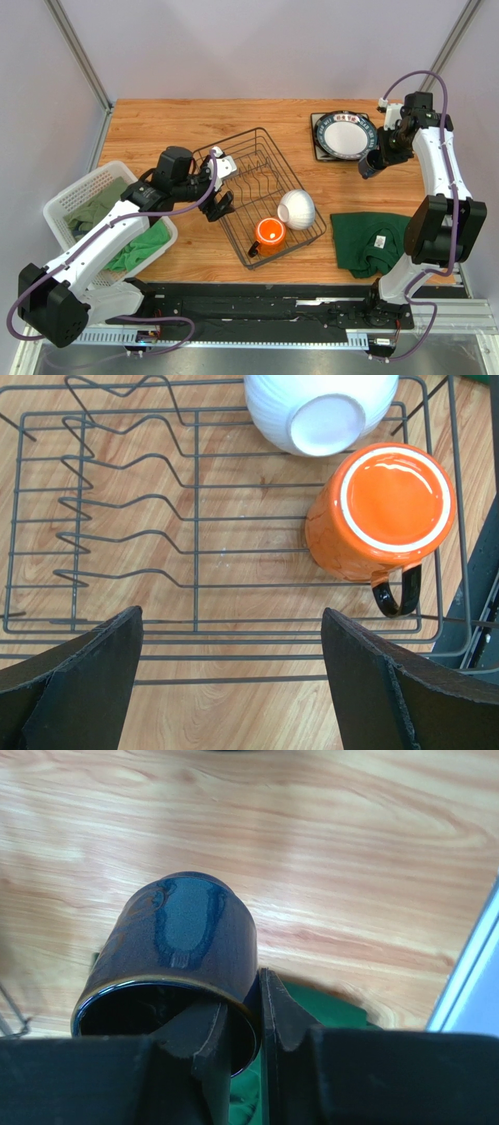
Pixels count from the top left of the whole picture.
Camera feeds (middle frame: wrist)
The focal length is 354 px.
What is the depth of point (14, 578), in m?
0.341
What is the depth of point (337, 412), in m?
0.240
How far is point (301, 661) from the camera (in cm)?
32.2
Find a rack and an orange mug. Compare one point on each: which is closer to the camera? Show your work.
Rack: pixel (195, 497), depth ≈ 34.2 cm
Orange mug: pixel (378, 513), depth ≈ 22.4 cm
Depths: 22.4 < 34.2
Closer to the camera: orange mug
